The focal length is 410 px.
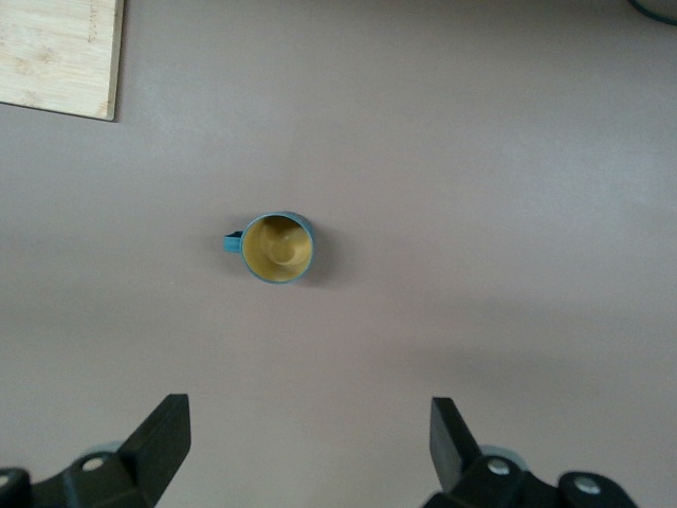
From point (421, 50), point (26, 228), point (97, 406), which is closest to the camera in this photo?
point (421, 50)

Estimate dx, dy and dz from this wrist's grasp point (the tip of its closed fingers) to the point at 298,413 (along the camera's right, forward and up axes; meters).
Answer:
(-0.051, 0.433, -0.170)

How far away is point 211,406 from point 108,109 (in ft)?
1.415

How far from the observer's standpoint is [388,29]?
51.7cm

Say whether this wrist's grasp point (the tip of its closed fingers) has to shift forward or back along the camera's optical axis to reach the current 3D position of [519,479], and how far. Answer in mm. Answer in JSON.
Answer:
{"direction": "back", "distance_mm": 64}

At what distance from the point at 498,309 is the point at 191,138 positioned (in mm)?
478

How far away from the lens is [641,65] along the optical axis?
20.49 inches

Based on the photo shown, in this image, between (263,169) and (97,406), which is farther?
(97,406)

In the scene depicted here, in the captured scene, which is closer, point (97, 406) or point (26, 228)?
point (26, 228)

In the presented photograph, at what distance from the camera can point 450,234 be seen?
55.5 cm

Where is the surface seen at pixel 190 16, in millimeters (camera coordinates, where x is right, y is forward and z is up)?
(-191, 516, 304)

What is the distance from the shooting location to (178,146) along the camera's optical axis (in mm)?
541

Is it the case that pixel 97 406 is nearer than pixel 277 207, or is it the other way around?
pixel 277 207

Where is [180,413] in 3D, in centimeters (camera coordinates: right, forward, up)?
(-5.6, 14.2, -5.5)

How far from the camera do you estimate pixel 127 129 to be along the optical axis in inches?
21.17

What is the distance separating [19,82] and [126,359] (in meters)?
0.390

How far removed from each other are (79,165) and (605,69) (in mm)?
702

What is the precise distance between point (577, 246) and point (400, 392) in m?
0.319

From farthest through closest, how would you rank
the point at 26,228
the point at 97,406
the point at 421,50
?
1. the point at 97,406
2. the point at 26,228
3. the point at 421,50

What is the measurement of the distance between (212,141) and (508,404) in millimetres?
556

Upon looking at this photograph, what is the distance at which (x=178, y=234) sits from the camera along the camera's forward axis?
55.9cm

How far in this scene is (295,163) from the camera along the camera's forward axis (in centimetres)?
54.3

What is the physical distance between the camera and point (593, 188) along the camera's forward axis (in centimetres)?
54.4

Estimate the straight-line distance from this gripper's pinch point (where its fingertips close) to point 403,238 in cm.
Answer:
41.3

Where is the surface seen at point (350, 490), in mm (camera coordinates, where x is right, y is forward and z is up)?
(14, 615, -355)

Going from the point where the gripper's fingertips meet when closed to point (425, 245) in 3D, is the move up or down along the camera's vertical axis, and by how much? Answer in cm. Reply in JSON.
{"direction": "up", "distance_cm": 7.4}

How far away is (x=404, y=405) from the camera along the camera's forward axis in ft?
1.947
